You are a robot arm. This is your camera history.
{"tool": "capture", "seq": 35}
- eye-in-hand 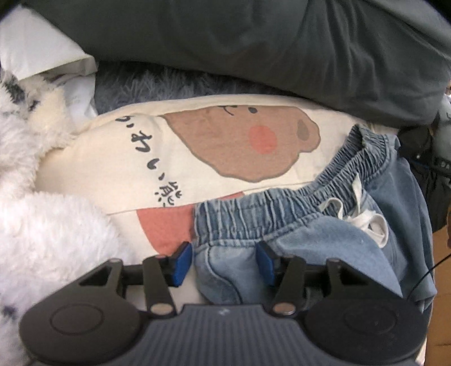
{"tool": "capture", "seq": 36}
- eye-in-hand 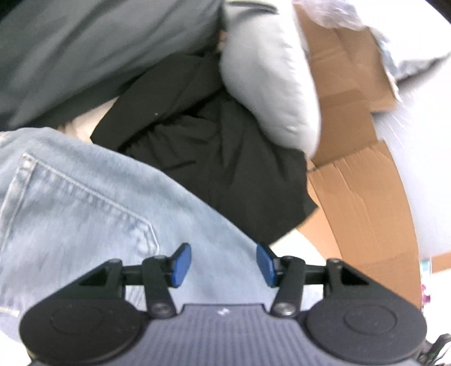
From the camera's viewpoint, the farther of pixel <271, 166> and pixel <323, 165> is pixel <323, 165>.
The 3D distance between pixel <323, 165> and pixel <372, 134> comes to 148 mm.
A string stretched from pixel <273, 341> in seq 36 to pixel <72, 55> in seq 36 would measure 267 mm.
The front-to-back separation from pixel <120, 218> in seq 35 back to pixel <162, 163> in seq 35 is 34 mm.
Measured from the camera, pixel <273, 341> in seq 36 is 46 mm away.
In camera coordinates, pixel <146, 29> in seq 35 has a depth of 142 mm.
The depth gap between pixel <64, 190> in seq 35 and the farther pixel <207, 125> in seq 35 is 87 mm.
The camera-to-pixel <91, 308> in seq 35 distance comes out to 50 mm.
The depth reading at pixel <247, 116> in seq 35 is 231 mm.
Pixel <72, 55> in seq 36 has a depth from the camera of 136 mm.
